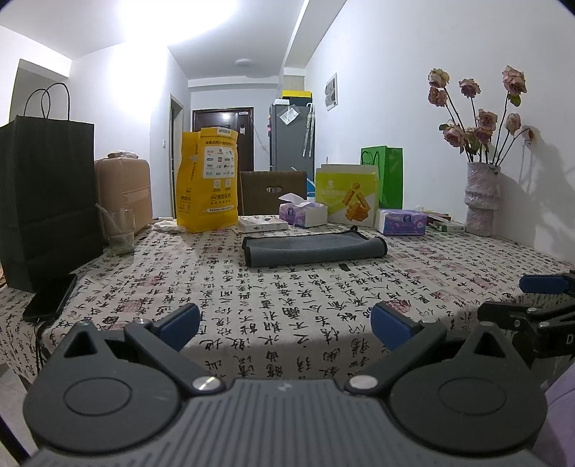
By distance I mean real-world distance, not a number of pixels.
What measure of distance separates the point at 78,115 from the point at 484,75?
12.441 feet

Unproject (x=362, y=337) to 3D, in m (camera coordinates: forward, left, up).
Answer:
(0.282, -0.087, -0.112)

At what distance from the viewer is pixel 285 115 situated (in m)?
3.22

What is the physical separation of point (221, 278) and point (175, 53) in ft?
13.13

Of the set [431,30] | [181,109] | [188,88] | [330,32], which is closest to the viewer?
[431,30]

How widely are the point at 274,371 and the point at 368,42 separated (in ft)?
6.85

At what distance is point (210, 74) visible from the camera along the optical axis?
4.00 meters

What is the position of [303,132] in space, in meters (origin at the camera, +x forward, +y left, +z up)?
(3.306, -0.225, 1.393)

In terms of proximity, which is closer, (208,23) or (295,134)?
(208,23)

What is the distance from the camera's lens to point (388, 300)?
1.168 feet

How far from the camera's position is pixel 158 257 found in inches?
21.17

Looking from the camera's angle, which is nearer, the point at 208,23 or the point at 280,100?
the point at 208,23

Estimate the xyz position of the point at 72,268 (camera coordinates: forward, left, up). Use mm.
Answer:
(433, 453, -62)

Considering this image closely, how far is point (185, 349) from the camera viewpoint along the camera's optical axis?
0.25 meters

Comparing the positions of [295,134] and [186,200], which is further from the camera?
[295,134]

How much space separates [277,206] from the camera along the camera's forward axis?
5.165 feet

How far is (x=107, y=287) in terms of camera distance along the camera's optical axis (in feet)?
1.22

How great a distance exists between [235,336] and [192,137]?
628mm

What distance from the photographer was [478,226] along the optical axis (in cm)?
71.0

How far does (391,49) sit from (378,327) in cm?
173.8

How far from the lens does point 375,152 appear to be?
873 mm

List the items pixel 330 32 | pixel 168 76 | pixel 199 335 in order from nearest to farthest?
pixel 199 335
pixel 330 32
pixel 168 76

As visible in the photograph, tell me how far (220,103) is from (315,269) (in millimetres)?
5032
